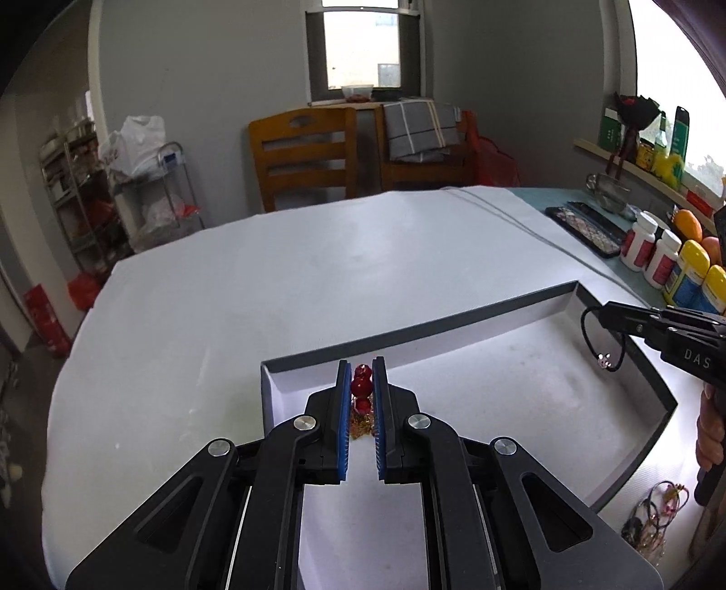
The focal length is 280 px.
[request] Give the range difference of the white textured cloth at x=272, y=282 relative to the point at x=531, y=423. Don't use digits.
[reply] Fourteen centimetres
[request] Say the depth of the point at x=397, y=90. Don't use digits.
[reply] Ninety-eight centimetres
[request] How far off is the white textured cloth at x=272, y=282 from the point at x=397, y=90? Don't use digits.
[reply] One hundred sixteen centimetres
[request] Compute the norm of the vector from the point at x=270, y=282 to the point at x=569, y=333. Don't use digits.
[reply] Thirty-two centimetres
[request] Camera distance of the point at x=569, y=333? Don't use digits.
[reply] Twenty-two centimetres
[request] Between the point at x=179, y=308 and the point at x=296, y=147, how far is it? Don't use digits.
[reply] Eighty-nine centimetres
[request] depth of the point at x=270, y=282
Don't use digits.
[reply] Thirty centimetres
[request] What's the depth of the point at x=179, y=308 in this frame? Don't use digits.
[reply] Twenty-seven centimetres
